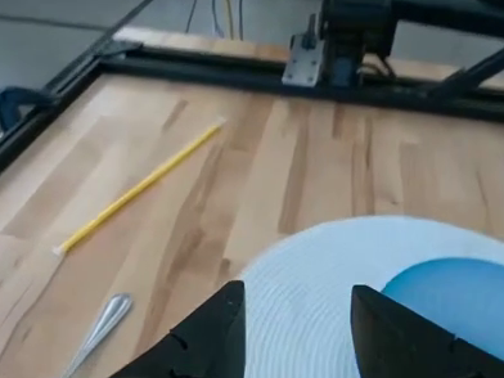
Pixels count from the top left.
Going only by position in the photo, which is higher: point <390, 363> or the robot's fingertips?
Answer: the robot's fingertips
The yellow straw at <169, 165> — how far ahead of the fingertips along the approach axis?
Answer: 0.382 m
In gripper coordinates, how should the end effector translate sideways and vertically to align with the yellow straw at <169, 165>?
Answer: left by 0.124 m and down by 0.040 m
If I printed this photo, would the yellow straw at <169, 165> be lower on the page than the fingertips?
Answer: no
